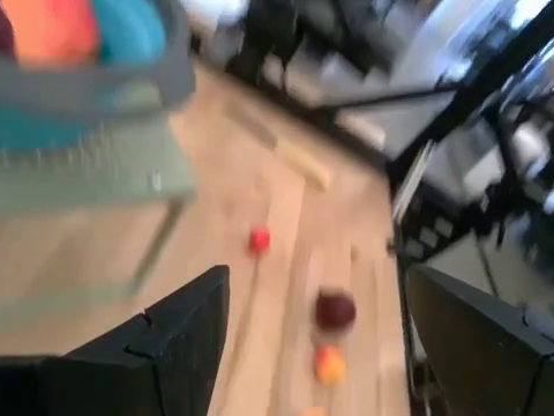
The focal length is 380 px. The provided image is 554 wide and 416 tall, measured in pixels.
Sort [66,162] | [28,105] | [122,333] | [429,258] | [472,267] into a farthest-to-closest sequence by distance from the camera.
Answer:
[472,267] → [429,258] → [66,162] → [28,105] → [122,333]

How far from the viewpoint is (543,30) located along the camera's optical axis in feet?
1.85

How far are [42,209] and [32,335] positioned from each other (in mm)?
147

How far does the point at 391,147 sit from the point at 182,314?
2.730 feet

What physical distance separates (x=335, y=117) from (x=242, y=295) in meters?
0.50

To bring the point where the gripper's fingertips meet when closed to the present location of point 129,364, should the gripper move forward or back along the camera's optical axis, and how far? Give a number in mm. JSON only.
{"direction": "back", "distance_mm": 55}

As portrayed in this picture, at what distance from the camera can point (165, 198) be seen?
0.805 feet

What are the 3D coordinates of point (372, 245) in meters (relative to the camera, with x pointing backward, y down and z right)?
(-0.602, 0.061, 0.154)

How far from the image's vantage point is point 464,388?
0.08m

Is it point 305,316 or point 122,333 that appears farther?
point 305,316

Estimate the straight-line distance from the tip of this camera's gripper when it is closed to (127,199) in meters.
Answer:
0.16

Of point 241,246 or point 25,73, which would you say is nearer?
point 25,73

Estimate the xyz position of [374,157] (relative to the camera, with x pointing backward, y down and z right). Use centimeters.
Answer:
(-77.8, -10.5, 20.4)

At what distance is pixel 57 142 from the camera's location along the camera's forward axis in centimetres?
20.5

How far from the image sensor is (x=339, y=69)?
104.9cm

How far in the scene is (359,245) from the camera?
58.3 cm

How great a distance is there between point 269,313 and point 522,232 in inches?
158.30

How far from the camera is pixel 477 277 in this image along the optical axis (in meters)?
2.66

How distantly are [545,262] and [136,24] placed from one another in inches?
162.05

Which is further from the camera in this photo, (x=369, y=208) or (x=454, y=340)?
(x=369, y=208)

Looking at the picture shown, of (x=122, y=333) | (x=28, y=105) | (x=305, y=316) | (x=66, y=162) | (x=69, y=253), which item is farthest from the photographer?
(x=305, y=316)

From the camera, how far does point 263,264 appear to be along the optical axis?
1.503 feet

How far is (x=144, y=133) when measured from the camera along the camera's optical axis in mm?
266

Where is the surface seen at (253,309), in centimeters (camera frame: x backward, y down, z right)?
(-41.0, 11.1, -2.6)

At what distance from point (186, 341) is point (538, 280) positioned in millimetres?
3918

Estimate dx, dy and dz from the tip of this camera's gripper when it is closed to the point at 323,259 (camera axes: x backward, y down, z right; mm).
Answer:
(-412, 52, 54)

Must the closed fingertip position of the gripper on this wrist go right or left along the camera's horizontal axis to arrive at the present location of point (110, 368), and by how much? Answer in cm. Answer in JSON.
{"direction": "left", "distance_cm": 3.3}
